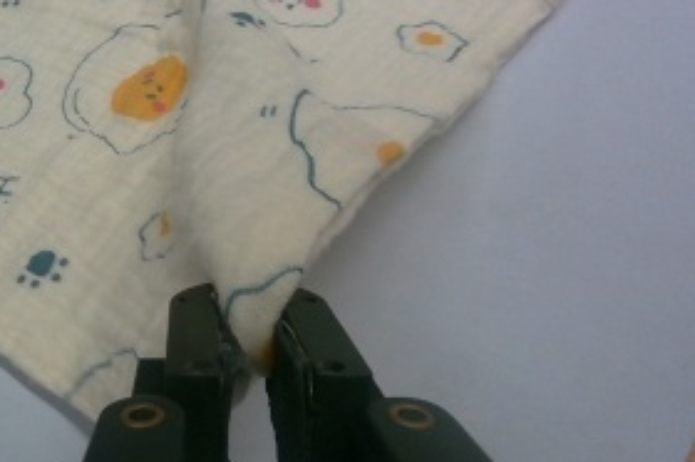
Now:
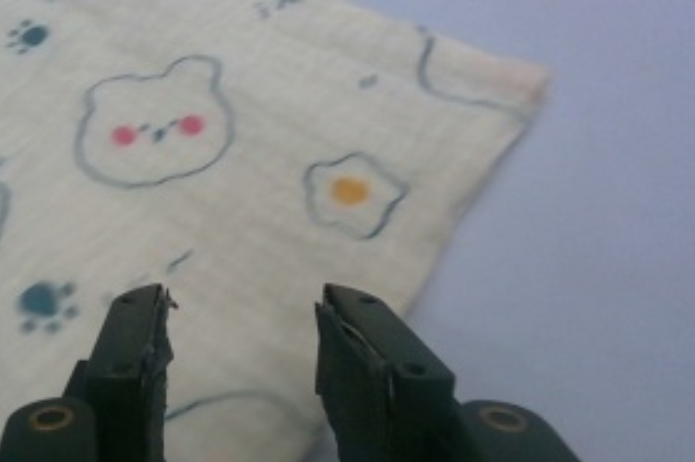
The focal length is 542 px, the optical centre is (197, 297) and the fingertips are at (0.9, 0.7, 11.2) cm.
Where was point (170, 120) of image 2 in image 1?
[296, 1]
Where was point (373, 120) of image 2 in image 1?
[443, 4]
